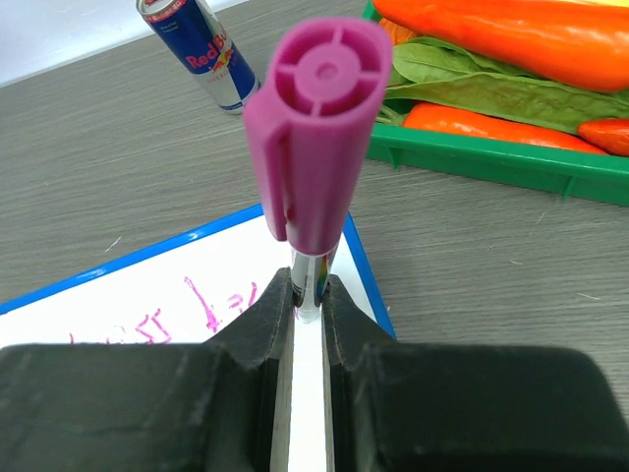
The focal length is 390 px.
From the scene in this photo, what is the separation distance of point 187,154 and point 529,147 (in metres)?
0.335

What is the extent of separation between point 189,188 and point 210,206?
3.9 centimetres

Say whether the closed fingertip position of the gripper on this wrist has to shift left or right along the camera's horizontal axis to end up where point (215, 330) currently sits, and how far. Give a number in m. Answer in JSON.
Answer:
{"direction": "left", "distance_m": 0.049}

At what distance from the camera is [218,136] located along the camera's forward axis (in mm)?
418

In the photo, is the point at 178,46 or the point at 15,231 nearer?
the point at 178,46

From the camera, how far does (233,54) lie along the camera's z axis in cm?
36.6

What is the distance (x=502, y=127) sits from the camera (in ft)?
0.859

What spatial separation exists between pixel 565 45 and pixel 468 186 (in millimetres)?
111

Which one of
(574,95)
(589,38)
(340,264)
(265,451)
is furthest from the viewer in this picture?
(574,95)

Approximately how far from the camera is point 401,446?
3.1cm

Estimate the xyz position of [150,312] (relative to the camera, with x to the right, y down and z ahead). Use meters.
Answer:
(-0.088, 0.041, 0.205)

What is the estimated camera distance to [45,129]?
0.548 metres

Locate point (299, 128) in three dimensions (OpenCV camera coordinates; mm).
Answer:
(-2, -13, 45)

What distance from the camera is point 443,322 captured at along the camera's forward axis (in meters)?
0.270

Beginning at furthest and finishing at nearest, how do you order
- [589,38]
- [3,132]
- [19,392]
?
[3,132] > [589,38] > [19,392]

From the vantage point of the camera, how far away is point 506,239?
275mm

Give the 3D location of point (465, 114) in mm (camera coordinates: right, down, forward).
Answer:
(106, -86, 272)

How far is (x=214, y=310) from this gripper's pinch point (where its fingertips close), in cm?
7.0

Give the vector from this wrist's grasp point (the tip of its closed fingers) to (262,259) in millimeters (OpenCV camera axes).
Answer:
(-23, -7, 36)

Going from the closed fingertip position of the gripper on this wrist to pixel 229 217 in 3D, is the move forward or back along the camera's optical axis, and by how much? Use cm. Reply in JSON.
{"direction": "forward", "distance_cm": 3.5}

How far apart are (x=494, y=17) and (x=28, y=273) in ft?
1.725

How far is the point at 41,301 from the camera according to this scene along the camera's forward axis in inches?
8.53

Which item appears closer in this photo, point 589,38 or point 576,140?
point 589,38

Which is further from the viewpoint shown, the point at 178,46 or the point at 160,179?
the point at 160,179

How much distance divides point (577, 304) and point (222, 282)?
0.223 m

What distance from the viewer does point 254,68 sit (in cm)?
43.8
